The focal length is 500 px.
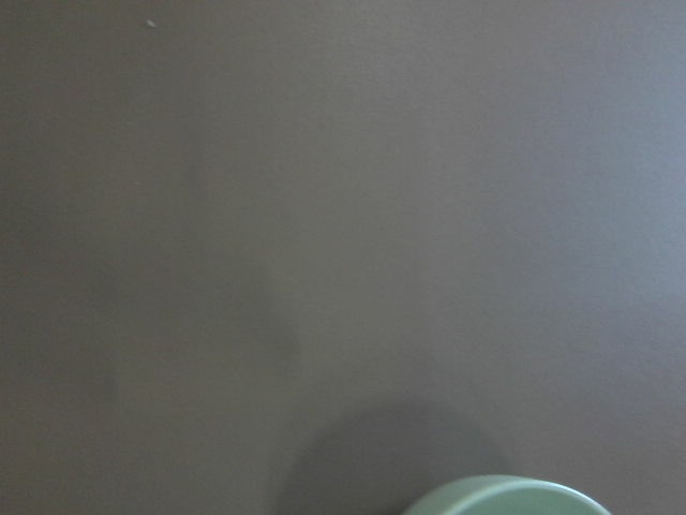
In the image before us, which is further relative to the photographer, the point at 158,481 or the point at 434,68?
the point at 434,68

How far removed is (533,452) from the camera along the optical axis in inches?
10.58

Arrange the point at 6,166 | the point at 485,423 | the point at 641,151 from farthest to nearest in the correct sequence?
the point at 641,151 → the point at 485,423 → the point at 6,166

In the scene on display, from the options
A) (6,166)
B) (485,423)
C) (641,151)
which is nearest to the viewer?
(6,166)

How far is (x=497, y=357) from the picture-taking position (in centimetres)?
26.8

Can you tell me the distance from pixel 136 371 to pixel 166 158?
0.10m

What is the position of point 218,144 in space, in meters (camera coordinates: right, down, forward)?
(-0.059, -0.055, 0.235)

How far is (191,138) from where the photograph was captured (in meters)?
0.23

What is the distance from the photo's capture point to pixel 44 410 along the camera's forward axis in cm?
20.3

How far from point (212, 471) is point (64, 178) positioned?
14.2 centimetres

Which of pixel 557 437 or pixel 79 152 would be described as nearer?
pixel 79 152

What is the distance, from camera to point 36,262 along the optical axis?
20.7cm

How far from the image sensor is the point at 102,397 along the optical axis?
0.21 m

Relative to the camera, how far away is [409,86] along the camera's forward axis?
0.879 ft

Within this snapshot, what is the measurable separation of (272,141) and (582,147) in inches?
7.35

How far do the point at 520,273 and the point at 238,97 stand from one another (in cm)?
17.6

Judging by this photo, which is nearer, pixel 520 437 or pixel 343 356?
pixel 343 356

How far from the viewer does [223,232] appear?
0.23 metres

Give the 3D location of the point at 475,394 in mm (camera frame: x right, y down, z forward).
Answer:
(69, 70, 262)

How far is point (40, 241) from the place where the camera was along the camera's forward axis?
0.21 meters

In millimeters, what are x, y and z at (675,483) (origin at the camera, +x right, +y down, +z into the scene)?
(199, 133, 296)

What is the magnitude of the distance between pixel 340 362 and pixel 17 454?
0.457 ft

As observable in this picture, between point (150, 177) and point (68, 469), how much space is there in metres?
0.13
